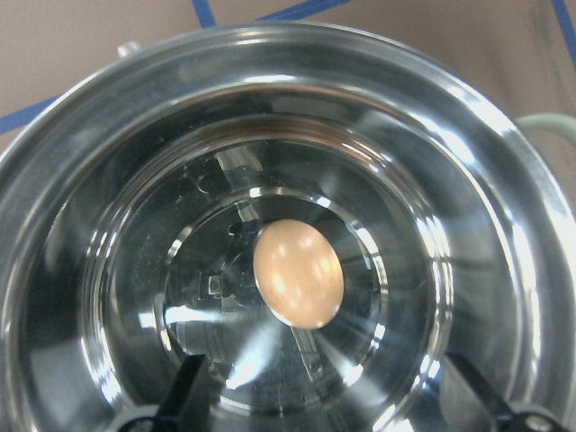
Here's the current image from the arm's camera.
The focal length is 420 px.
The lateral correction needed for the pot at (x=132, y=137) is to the left.
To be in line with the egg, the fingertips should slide 0.7 centimetres left.
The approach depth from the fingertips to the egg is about 8.0 centimetres.
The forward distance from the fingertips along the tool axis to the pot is 1.2 centimetres.
